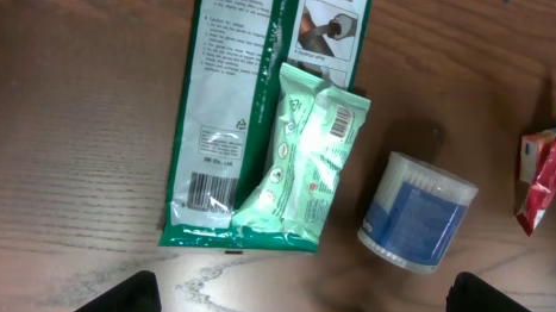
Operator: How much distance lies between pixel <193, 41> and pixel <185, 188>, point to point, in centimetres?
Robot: I'd say 11.2 centimetres.
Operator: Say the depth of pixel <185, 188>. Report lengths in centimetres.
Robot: Roughly 30.7 centimetres from the viewpoint.
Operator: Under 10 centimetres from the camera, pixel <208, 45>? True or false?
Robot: false
